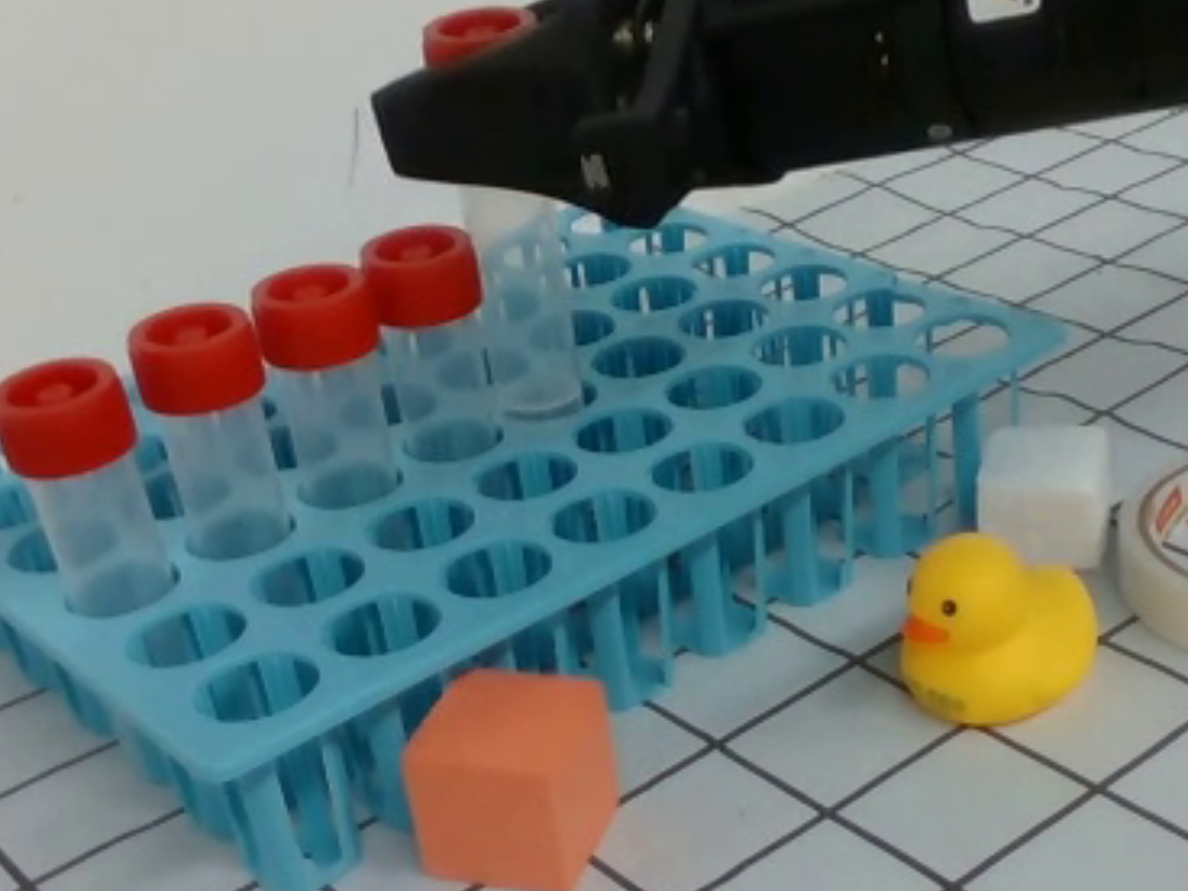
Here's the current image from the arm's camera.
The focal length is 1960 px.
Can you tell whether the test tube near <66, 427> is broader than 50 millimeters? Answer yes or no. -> No
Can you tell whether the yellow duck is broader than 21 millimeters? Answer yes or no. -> Yes
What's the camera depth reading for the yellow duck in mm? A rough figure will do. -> Close to 474 millimeters.
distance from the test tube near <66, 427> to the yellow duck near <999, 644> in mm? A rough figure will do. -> About 222 millimeters apart.
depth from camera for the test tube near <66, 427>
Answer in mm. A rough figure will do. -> Somewhere near 447 millimeters.
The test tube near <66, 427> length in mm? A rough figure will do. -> I'd say 63 millimeters.
